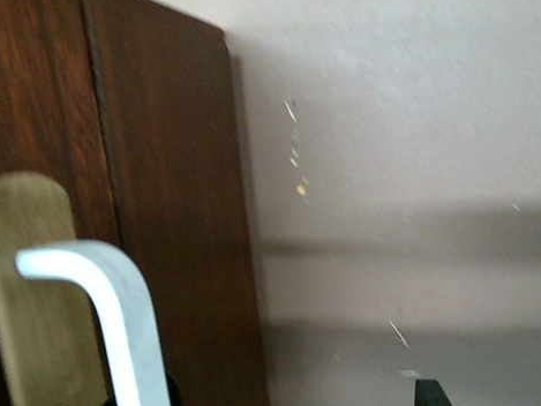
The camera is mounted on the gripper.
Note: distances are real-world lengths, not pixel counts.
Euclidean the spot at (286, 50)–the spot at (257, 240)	11.3 centimeters
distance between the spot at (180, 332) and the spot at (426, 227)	13.6 centimeters
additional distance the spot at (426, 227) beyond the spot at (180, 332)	3.5 centimeters
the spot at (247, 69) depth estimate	26.3 centimeters
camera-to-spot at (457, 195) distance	22.7 centimeters
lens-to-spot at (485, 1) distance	20.7 centimeters
